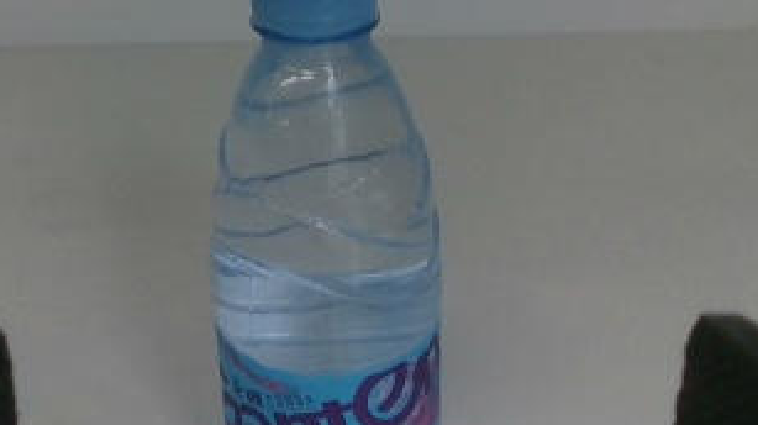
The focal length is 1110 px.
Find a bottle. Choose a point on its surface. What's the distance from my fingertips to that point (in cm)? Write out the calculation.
Where the fingertips would meet: at (350, 386), depth ≈ 11.9 cm
Bottle: at (324, 213), depth ≈ 27.1 cm
Forward = object depth − fingertip depth = 27.1 − 11.9 = 15.2 cm
Right of the fingertips ≈ 0.2 cm
Down from the fingertips ≈ -0.1 cm
Straight-line distance = √(forward² + right² + down²) = √(15.2² + 0.2² + (-0.1)²) = 15.2 cm
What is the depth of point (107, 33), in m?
0.65
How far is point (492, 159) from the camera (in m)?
0.51
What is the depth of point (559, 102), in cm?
56.0
